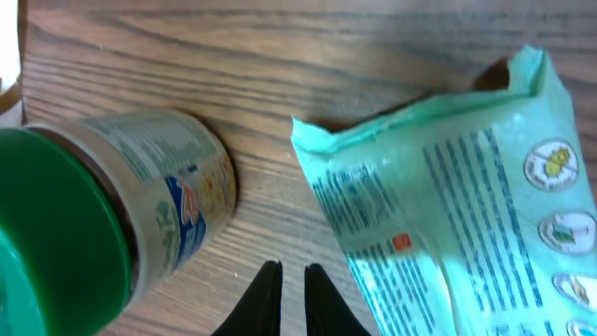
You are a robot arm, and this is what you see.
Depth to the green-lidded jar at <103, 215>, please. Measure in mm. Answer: Around 77 mm
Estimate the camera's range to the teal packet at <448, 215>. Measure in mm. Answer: Around 92 mm
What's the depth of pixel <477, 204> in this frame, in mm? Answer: Around 88 mm
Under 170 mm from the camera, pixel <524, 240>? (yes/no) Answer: Yes
